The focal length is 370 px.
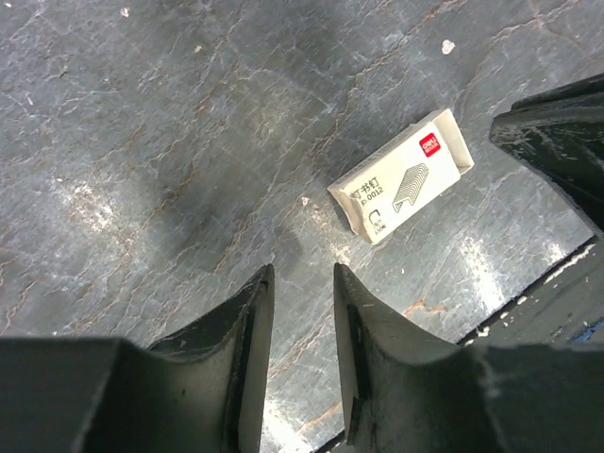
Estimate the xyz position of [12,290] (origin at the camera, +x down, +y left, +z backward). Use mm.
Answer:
(23, 110, -136)

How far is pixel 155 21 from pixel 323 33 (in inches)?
2.55

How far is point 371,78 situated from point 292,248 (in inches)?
3.28

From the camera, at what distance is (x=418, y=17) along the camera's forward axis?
6.42 inches

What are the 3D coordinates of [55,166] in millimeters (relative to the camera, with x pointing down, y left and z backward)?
(-22, 91, -132)

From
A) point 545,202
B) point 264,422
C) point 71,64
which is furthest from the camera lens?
point 545,202

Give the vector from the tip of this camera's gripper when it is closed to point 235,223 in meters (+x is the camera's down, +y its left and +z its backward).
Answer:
(-0.022, 0.029, -0.009)

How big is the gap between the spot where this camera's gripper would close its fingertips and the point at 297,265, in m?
0.023

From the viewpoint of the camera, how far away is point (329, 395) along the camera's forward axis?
196mm

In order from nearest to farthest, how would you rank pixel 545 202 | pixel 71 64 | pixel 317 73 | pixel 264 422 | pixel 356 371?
pixel 356 371
pixel 71 64
pixel 317 73
pixel 264 422
pixel 545 202

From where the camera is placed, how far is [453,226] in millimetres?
196

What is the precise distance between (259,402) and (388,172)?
10.4 cm

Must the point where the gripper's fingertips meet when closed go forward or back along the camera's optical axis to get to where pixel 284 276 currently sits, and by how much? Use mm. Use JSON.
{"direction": "forward", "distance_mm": 22}

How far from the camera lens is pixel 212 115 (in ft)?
0.476

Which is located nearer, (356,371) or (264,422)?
(356,371)

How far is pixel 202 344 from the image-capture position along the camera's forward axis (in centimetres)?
7.5

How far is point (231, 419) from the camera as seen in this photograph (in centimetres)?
6.5

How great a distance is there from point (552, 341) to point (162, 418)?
0.908 ft

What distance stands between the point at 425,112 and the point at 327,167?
0.182ft

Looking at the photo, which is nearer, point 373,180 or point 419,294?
point 373,180

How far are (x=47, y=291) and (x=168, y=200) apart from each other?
57 mm

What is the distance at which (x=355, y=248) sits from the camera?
0.180 m

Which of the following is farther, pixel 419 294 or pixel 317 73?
pixel 419 294

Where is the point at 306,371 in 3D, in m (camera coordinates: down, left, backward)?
(0.073, 0.001, -0.187)

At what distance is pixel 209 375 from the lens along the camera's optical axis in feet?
0.166

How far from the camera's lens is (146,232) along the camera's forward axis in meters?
0.147

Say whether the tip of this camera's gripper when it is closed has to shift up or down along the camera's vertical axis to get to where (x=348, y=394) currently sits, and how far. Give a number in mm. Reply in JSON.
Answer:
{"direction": "down", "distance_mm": 21}
